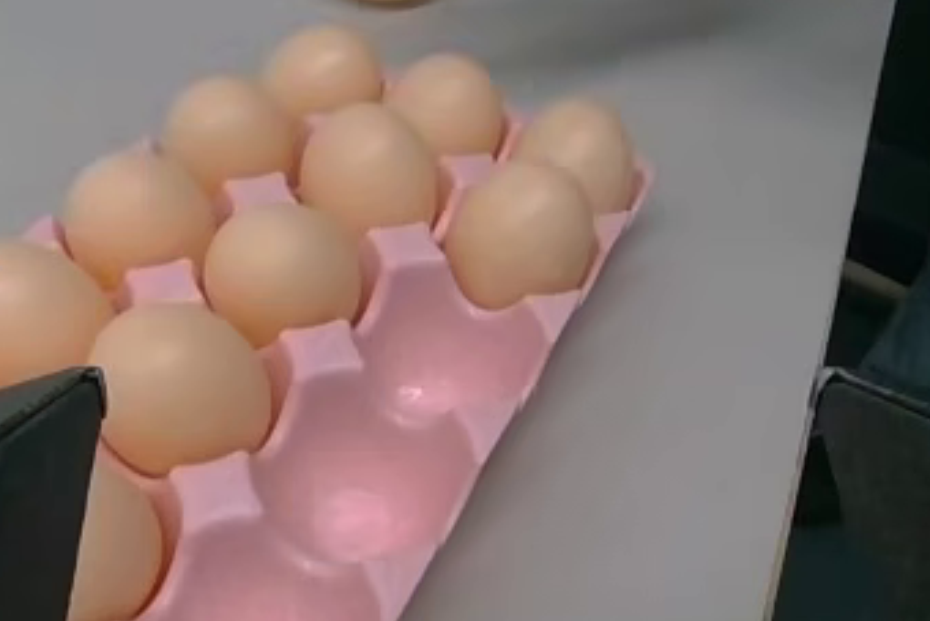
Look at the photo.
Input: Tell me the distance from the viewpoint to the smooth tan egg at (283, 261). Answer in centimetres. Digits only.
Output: 26
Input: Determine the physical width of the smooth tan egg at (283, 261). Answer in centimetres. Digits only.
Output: 4
